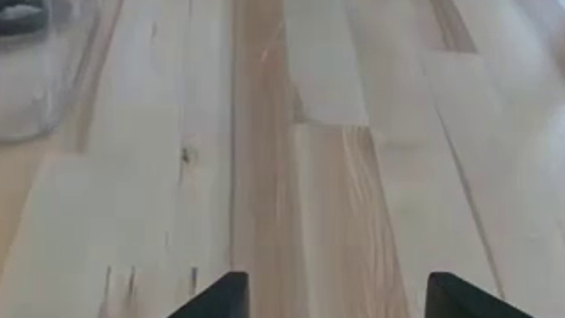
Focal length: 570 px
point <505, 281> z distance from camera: 26.5 centimeters
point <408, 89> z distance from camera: 36.6 centimeters
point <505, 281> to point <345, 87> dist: 15.6 centimeters
